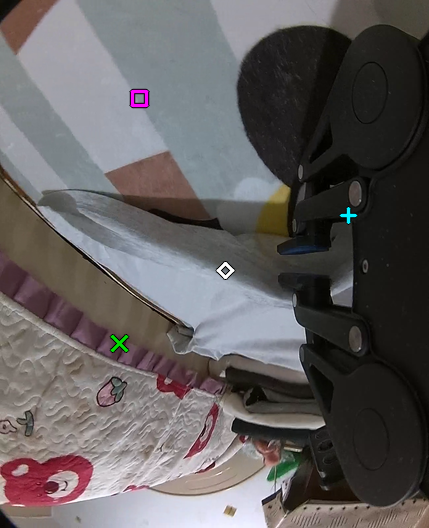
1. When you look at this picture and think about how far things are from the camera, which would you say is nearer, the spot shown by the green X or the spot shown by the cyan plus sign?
the spot shown by the cyan plus sign
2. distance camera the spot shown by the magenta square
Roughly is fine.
approximately 111 millimeters
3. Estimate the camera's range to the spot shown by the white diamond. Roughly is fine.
approximately 154 millimeters
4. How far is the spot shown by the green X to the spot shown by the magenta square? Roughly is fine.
approximately 422 millimeters
